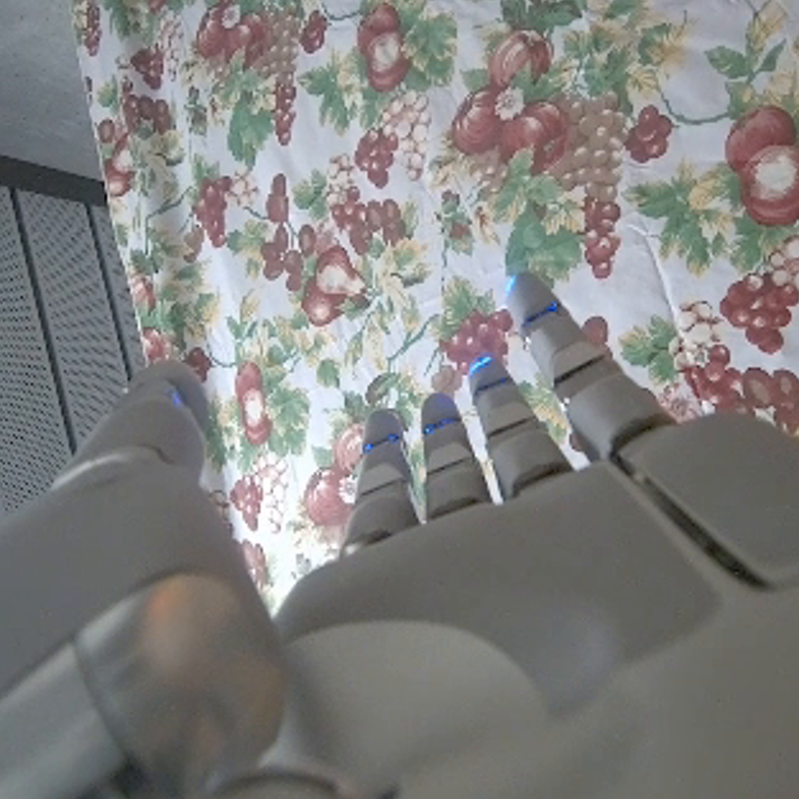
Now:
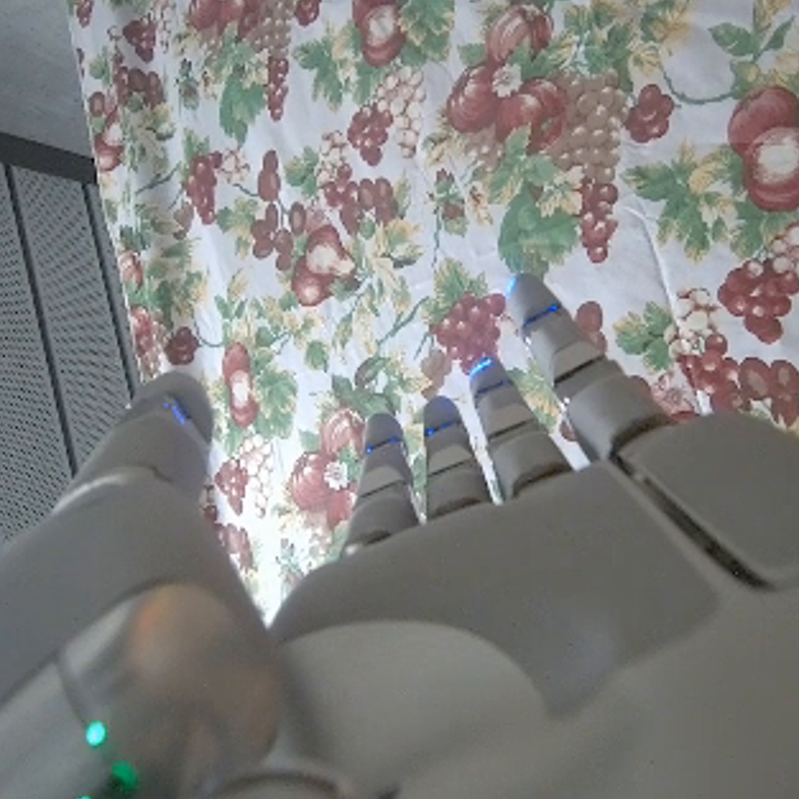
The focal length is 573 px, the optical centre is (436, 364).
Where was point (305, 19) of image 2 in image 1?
[310, 46]
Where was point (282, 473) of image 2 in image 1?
[296, 489]
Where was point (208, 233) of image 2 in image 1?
[218, 255]
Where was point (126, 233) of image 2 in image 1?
[137, 257]
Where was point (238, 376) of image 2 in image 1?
[251, 394]
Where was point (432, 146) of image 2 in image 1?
[438, 168]
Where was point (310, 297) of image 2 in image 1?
[320, 316]
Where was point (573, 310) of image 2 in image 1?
[578, 321]
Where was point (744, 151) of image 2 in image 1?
[741, 169]
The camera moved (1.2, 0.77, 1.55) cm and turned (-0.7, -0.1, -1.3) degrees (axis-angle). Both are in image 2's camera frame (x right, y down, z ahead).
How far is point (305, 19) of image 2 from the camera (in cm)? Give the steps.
Same point in image 1: (310, 46)
Lens distortion: small, but non-square pixels can throw off triangulation
Estimated depth ≈ 67.4 cm
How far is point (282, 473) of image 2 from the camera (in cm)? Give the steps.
Same point in image 1: (296, 489)
Lens distortion: small, but non-square pixels can throw off triangulation
Estimated depth ≈ 66.9 cm
